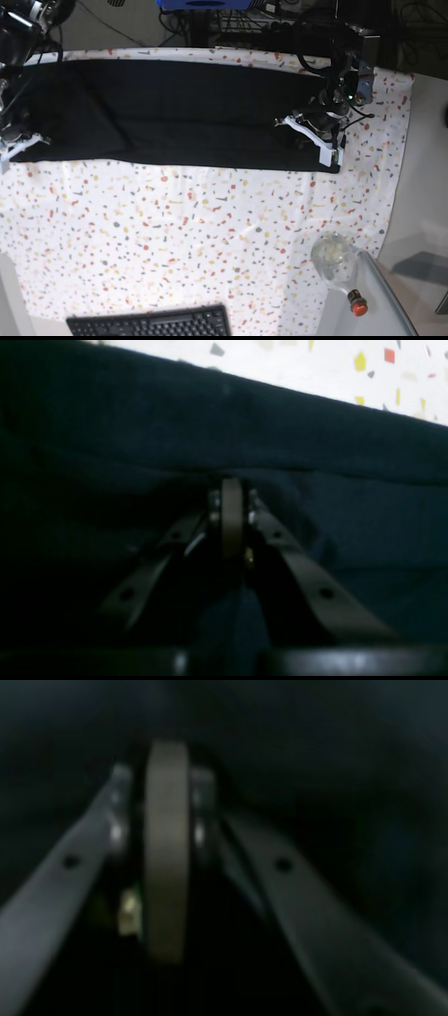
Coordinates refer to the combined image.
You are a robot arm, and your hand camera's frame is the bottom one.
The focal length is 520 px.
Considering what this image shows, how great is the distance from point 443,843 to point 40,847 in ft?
0.294

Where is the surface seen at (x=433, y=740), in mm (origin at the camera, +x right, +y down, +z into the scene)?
(46, -24, 118)

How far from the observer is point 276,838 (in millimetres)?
94

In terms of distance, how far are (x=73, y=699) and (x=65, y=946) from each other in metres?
0.059

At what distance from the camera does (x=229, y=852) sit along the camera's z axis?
9.4cm

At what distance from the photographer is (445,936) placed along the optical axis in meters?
0.121

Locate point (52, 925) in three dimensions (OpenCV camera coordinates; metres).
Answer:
(-0.024, 0.011, 0.070)

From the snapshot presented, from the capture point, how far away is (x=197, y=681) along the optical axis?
0.106 metres

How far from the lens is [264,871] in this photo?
0.280 feet

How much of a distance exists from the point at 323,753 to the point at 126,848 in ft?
0.154

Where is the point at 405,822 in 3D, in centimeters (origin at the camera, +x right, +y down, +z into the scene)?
(3.8, -0.6, 11.4)

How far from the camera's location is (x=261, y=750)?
0.111 m

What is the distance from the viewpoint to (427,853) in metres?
0.117

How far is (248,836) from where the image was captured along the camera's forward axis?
0.093 meters

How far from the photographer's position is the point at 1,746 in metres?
0.107
